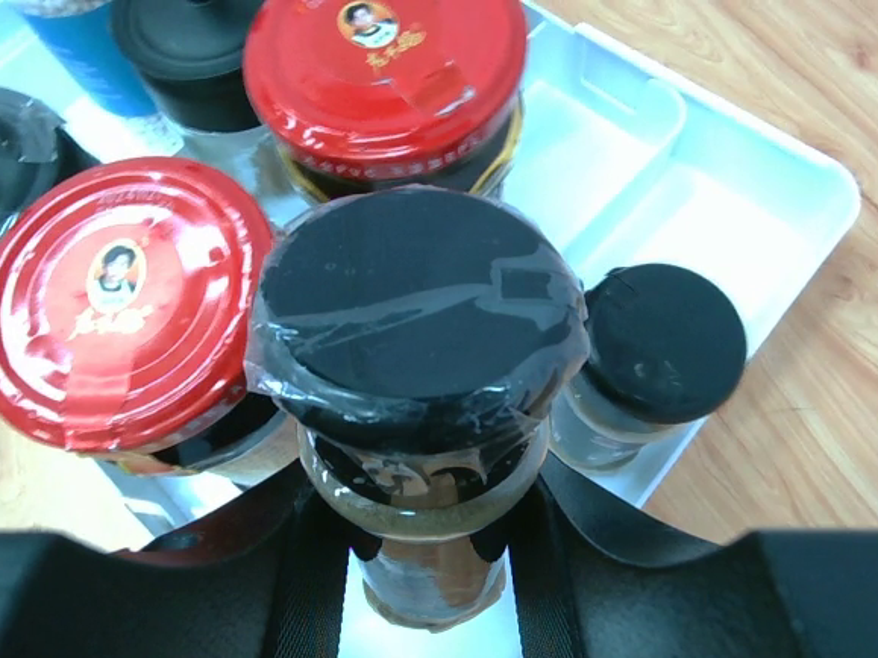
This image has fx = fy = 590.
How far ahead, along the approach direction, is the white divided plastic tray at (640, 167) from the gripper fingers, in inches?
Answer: 5.1in
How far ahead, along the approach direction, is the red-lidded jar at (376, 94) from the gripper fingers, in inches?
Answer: 1.7in
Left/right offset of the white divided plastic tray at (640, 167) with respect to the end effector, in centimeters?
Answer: 8.4cm to the right
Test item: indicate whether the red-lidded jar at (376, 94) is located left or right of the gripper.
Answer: left
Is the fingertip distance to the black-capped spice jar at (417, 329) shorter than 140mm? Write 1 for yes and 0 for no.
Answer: 1
